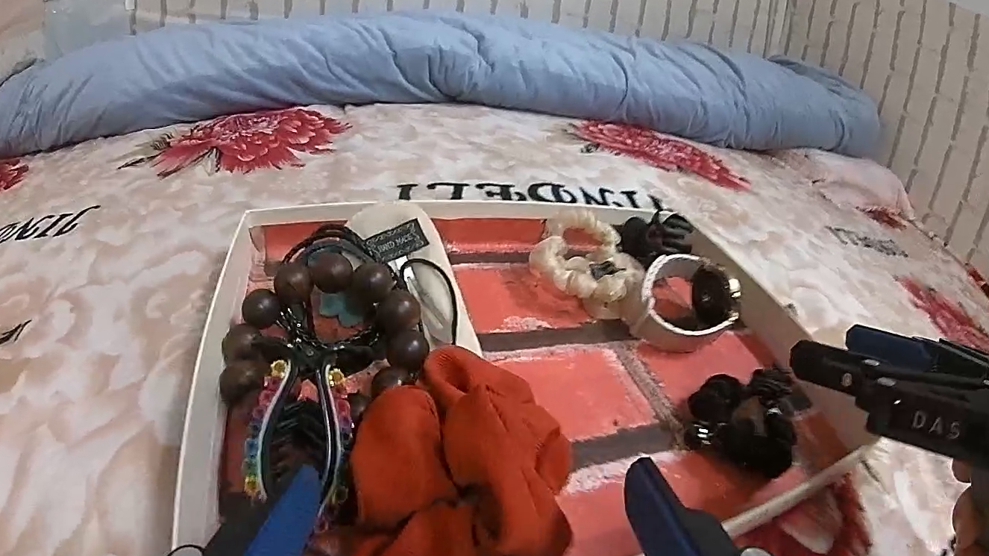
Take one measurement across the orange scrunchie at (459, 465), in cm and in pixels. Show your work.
True size ~ 6.7 cm
Edge pixels: (352, 473), (568, 473)
Size in pixels = 568 - 352 = 216 px
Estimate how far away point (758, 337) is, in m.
0.277
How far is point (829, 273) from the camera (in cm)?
38.1
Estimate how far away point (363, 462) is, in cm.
13.4
